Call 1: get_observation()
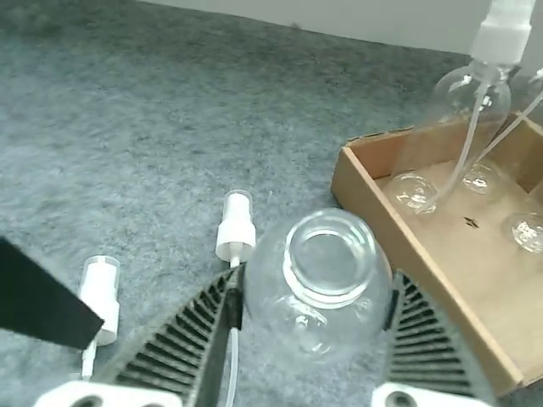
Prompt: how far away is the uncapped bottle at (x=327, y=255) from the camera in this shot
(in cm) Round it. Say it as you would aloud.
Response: Eleven centimetres.

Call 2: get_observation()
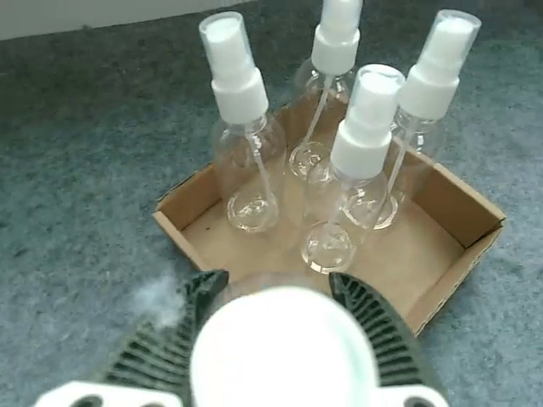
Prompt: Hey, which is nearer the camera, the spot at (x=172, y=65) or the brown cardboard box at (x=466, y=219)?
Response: The brown cardboard box at (x=466, y=219).

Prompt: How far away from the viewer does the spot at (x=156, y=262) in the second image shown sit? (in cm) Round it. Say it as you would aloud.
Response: Twenty-six centimetres.

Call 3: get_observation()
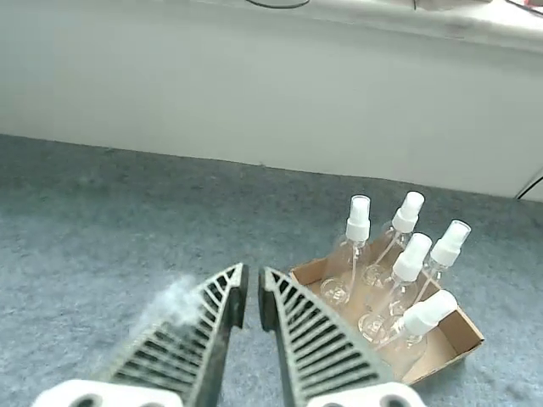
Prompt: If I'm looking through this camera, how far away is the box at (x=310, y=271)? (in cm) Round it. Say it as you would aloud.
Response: Forty-four centimetres.

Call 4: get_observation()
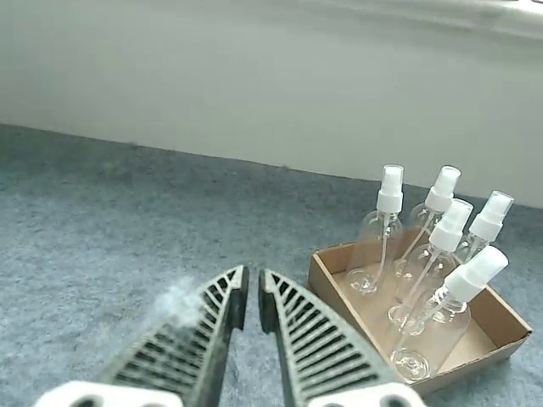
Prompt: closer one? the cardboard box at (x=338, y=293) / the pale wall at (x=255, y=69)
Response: The cardboard box.

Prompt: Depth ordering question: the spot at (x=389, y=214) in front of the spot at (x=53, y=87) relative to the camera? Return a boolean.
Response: True

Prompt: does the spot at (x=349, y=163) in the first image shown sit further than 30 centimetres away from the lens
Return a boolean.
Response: False

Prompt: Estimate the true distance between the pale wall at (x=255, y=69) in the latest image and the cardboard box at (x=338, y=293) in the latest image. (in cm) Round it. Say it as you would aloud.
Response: Thirty-two centimetres.

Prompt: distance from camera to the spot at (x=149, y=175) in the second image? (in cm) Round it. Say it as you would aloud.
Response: Twenty-nine centimetres.

